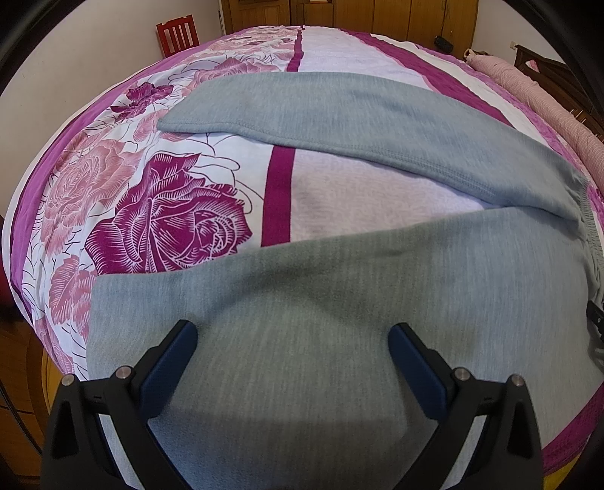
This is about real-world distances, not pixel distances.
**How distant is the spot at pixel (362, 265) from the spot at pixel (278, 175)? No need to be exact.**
About 7 cm.

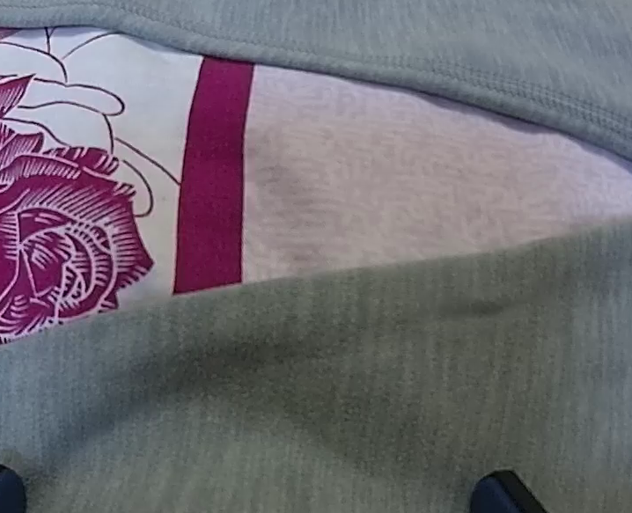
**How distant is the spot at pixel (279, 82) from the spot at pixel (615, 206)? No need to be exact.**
About 10 cm.

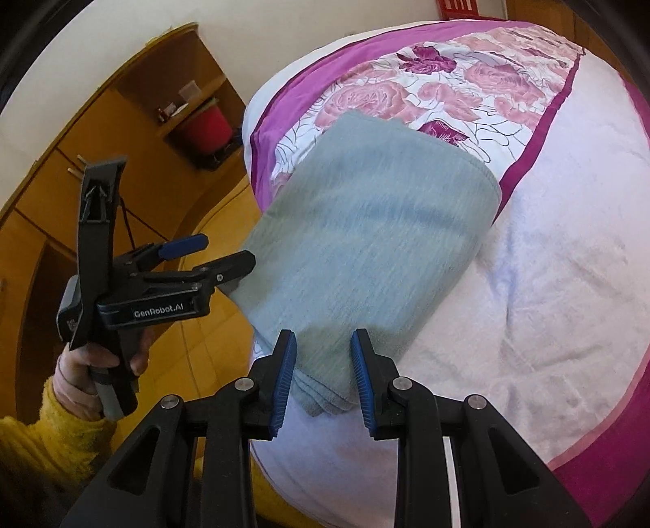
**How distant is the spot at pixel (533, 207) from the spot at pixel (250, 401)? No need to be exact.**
About 22 cm.

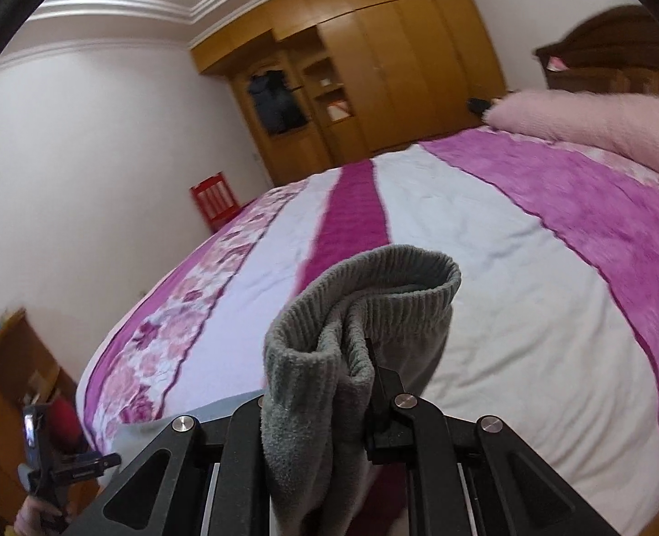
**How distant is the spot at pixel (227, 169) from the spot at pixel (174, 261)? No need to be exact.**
About 138 cm.

